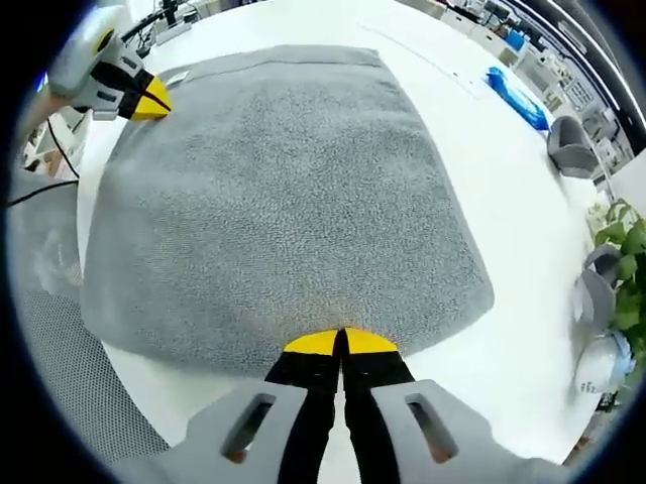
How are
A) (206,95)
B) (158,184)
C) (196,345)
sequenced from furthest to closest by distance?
(206,95)
(158,184)
(196,345)

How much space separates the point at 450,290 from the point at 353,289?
0.236 ft

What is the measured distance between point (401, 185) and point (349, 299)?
9.2cm

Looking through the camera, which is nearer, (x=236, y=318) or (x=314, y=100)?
(x=236, y=318)

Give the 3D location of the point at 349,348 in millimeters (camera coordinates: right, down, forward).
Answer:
(7, 49, 83)

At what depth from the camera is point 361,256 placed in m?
0.133

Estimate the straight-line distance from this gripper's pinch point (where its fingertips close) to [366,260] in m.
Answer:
0.040

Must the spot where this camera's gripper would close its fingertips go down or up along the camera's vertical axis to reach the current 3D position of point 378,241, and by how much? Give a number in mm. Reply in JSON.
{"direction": "up", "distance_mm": 51}

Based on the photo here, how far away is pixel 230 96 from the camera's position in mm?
167

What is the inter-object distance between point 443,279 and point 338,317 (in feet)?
0.252

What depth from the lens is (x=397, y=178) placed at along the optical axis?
0.155 m

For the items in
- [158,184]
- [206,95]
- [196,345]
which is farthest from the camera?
[206,95]

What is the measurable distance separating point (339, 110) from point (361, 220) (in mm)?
109

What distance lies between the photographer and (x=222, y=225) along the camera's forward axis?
0.424 feet

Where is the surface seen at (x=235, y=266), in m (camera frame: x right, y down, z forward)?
(-0.062, 0.020, 0.123)

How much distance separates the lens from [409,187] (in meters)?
0.155

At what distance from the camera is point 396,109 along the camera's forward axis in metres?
0.182

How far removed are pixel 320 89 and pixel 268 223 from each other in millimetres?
150

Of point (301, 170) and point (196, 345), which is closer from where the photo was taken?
point (196, 345)

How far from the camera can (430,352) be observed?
0.121 meters

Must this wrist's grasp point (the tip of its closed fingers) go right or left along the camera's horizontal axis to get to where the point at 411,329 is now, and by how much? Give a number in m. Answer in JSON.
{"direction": "right", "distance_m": 0.038}

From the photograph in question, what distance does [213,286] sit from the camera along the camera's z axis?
118 millimetres

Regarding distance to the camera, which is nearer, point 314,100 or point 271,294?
point 271,294

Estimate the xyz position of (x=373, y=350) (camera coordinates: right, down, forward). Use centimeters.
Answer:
(1.7, 5.0, 8.1)

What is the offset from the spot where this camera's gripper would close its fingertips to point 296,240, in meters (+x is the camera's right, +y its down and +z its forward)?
(-0.035, -0.052, 0.005)

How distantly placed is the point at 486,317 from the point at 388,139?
171 mm

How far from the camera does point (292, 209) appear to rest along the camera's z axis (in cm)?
13.8
